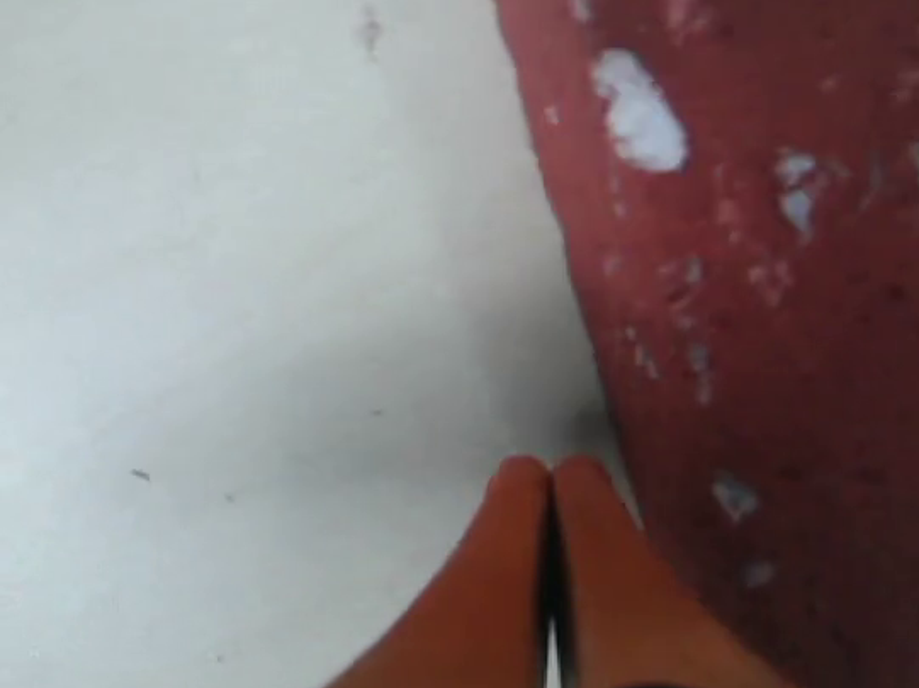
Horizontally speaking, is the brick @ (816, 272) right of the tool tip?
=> yes
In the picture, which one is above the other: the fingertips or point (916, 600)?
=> the fingertips
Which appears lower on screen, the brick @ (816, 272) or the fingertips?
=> the fingertips
